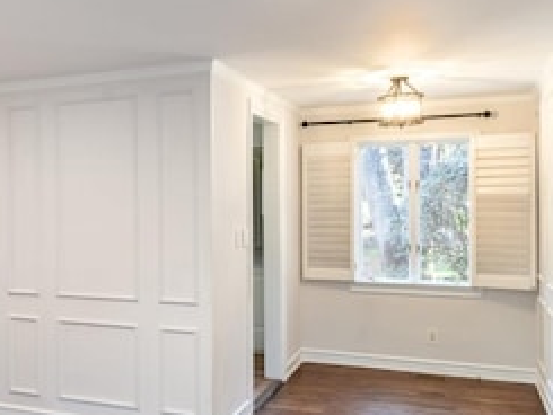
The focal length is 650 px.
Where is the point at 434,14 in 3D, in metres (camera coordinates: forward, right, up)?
(3.31, 0.72, 0.93)

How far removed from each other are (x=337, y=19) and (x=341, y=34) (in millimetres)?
310

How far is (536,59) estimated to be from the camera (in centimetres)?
449

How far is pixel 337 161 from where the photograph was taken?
6261 mm

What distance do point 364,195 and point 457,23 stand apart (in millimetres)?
2954

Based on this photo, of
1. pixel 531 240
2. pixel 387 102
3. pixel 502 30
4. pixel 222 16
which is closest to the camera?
pixel 222 16

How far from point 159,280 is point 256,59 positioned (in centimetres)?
153

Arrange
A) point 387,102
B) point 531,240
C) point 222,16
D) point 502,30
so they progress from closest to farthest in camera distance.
point 222,16 → point 502,30 → point 387,102 → point 531,240

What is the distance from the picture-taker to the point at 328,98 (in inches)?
225

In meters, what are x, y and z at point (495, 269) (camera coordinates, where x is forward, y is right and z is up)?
(5.94, 1.78, -0.53)

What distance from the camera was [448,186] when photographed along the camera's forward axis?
243 inches

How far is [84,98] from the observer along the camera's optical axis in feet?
13.8

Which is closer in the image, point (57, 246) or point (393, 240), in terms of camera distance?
point (57, 246)

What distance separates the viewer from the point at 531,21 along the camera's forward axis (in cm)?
357

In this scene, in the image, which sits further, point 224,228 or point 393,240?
point 393,240

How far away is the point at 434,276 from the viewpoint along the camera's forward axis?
20.4 feet

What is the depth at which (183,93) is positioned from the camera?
4.08 m

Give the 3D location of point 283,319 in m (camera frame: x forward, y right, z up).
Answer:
(5.81, 0.01, -0.99)

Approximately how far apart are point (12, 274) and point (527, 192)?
4206mm

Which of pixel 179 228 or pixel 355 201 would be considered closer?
pixel 179 228

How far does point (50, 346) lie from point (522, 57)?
11.9 ft

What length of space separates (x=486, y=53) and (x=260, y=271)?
132 inches

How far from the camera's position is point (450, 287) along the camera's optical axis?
20.0ft
